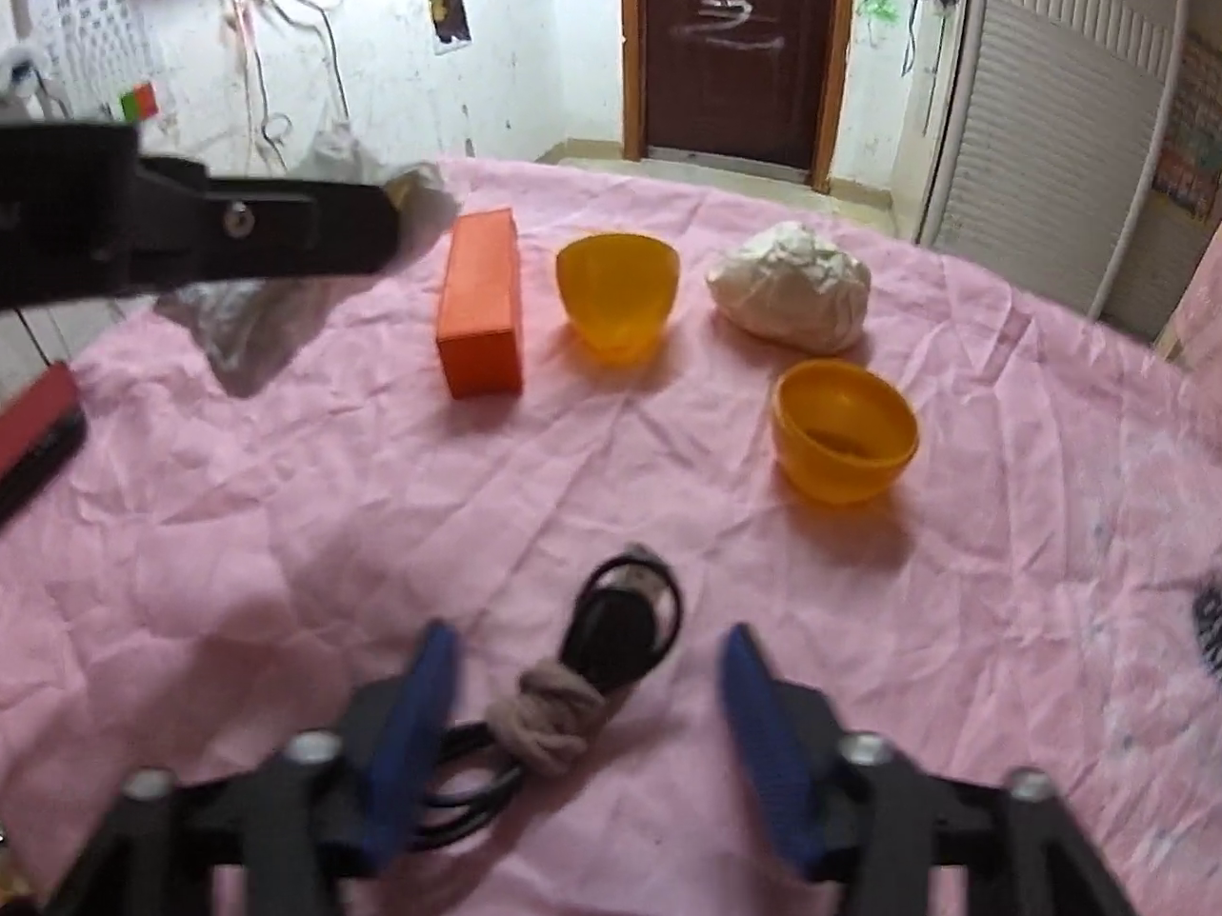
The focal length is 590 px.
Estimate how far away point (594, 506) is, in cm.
15.1
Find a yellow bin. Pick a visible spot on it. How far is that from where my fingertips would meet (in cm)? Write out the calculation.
Where the fingertips would meet: at (591, 659), depth ≈ 12.9 cm
Yellow bin: at (616, 281), depth ≈ 17.6 cm
Forward = object depth - fingertip depth = 17.6 - 12.9 = 4.7 cm
Right of the fingertips ≈ 0.8 cm
Down from the fingertips ≈ -10.4 cm
Total distance = √(forward² + right² + down²) = √(4.7² + 0.8² + (-10.4)²) = 11.4 cm
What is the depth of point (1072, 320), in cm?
19.5
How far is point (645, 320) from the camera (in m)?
0.180
